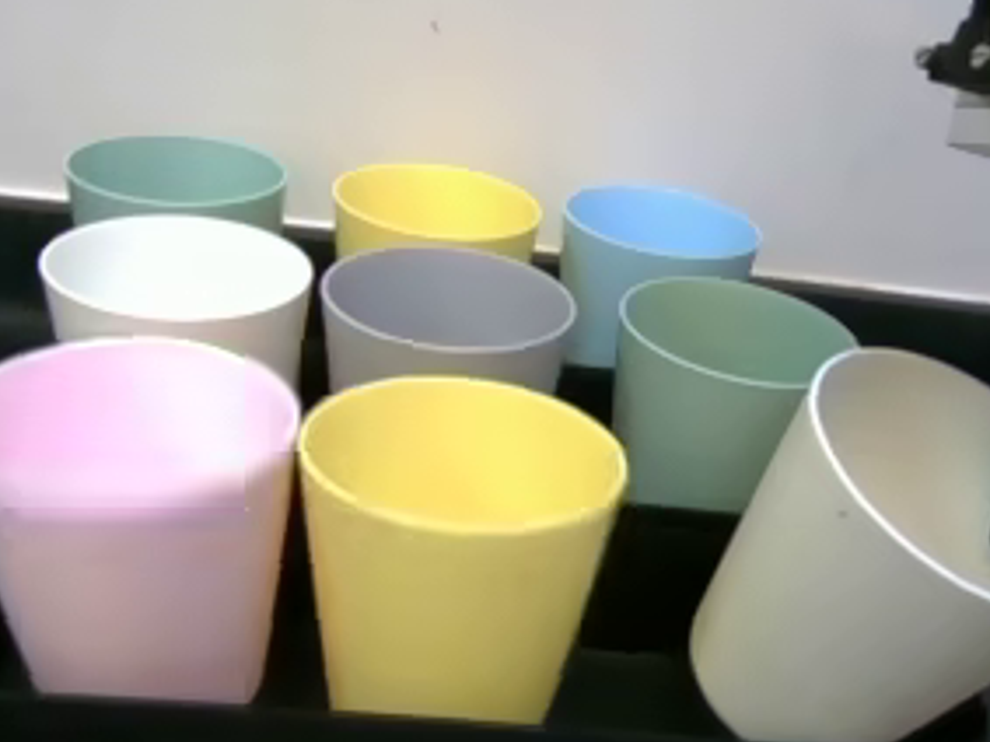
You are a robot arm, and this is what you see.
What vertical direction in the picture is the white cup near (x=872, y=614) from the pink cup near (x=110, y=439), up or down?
Down
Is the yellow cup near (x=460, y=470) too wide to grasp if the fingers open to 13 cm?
No
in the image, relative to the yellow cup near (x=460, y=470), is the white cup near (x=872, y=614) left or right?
Right
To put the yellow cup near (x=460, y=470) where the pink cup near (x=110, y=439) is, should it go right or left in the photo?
Left
